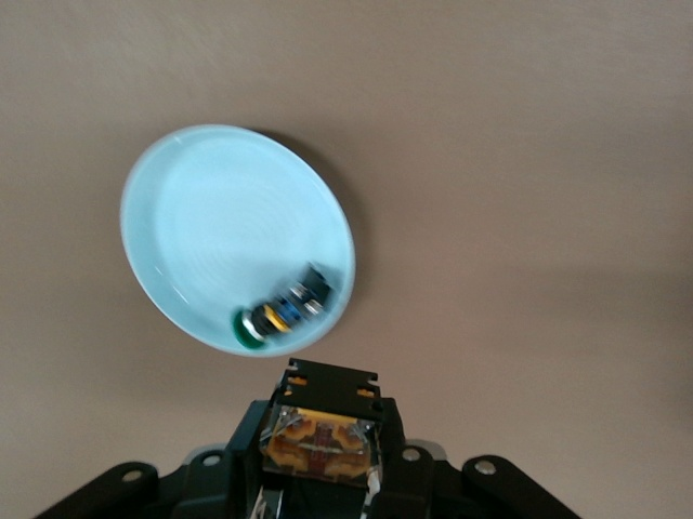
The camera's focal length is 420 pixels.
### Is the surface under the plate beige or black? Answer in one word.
Beige

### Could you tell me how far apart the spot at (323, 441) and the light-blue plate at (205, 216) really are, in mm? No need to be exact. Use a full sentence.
A string stretched from the spot at (323, 441) to the light-blue plate at (205, 216) would measure 247 mm.

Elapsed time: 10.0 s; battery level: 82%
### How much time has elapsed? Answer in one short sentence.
The elapsed time is 10.0 s.

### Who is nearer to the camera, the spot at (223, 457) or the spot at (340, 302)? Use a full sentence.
The nearer to the camera, of the spot at (223, 457) and the spot at (340, 302), is the spot at (223, 457).

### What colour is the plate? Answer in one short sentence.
The plate is light blue.

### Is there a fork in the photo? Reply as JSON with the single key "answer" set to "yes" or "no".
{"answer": "no"}

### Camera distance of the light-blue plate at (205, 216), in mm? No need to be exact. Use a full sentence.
From where the picture was taken, the light-blue plate at (205, 216) is about 329 mm away.

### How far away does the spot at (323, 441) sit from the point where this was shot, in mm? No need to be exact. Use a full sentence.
The distance between the camera and the spot at (323, 441) comes out to 125 mm.

